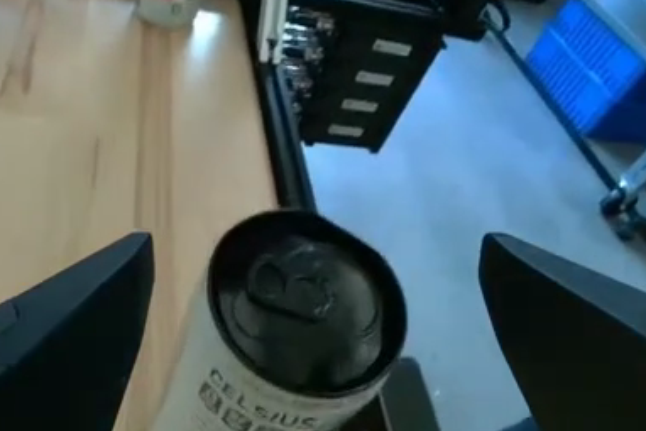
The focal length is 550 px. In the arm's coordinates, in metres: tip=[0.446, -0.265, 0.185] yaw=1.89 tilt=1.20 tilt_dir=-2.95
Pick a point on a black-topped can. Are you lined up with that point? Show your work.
Black-topped can: at (295, 338)
Where the gripper would land if it went straight down: (266, 335)
Gap right in the picture ~ 0.007 m
Gap up in the picture ~ 0.000 m
Picture right, in the arm's axes = (cos(yaw), sin(yaw)) = (cos(1.89), sin(1.89)) = (-0.314, 0.949)
Picture up, in the arm's axes = (-sin(yaw), cos(yaw)) = (-0.949, -0.314)
Move = gap right * picture right + gap up * picture up = 0.007 * (-0.314, 0.949) + 0.000 * (-0.949, -0.314) = (-0.002, 0.007) m
New position = tip + move = (0.446, -0.265) + (-0.002, 0.007) = (0.444, -0.258) m
Distance to move = sqrt((-0.002)**2 + 0.007**2) = 0.007 m
Lined up (within 0.02 m)? 0.007 < 0.02, so yes
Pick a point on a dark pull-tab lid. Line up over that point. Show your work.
Dark pull-tab lid: at (305, 294)
Where the gripper would land if it went straight down: (266, 335)
Gap right in the picture ~ 0.009 m
Gap up in the picture ~ 0.012 m
Picture right, in the arm's axes = (cos(yaw), sin(yaw)) = (cos(1.89), sin(1.89)) = (-0.314, 0.949)
Picture up, in the arm's axes = (-sin(yaw), cos(yaw)) = (-0.949, -0.314)
Move = gap right * picture right + gap up * picture up = 0.009 * (-0.314, 0.949) + 0.012 * (-0.949, -0.314) = (-0.014, 0.005) m
New position = tip + move = (0.446, -0.265) + (-0.014, 0.005) = (0.432, -0.260) m
Distance to move = sqrt((-0.014)**2 + 0.005**2) = 0.015 m
Lined up before the move (within 0.02 m)? 0.015 < 0.02, so yes
